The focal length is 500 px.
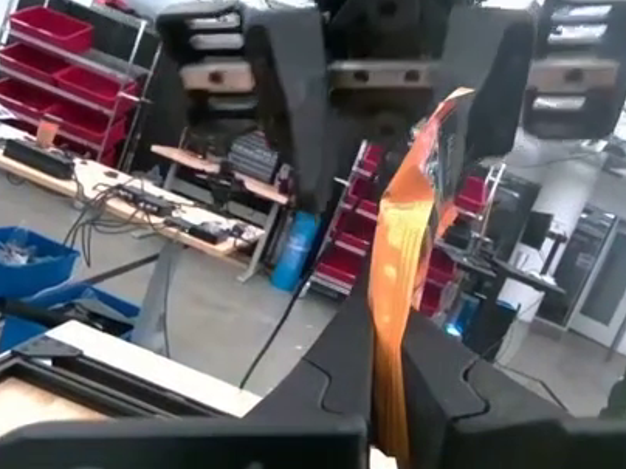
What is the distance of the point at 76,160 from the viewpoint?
2419 mm

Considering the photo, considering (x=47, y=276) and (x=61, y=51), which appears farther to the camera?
(x=61, y=51)

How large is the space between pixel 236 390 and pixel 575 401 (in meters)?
4.031

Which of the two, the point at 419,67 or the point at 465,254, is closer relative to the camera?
the point at 419,67

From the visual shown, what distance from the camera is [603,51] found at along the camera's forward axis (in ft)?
0.609

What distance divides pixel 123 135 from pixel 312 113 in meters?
5.094

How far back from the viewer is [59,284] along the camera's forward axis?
9.072 feet

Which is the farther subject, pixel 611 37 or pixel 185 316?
pixel 185 316

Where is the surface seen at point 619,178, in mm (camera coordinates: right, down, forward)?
(2929, -535, 4667)

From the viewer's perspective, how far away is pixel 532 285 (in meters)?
3.739

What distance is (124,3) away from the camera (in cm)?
480.3

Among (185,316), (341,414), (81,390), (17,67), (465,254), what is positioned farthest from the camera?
(17,67)

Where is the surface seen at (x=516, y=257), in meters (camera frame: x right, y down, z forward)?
(1.643, 0.186, 3.976)

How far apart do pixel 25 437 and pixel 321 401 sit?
0.036m

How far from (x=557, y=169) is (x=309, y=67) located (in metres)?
4.923

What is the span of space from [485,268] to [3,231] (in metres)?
3.321

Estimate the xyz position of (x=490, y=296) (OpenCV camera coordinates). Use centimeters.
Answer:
(141.4, 49.3, 393.9)

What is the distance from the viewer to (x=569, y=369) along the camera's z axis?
453.9 centimetres

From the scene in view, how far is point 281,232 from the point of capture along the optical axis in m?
4.679

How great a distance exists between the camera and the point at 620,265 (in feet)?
15.461

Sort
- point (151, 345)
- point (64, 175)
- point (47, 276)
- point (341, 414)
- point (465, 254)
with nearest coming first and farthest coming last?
point (341, 414), point (64, 175), point (151, 345), point (47, 276), point (465, 254)

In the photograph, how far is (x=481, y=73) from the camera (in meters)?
0.166

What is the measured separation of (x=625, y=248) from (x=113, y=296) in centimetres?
454.4
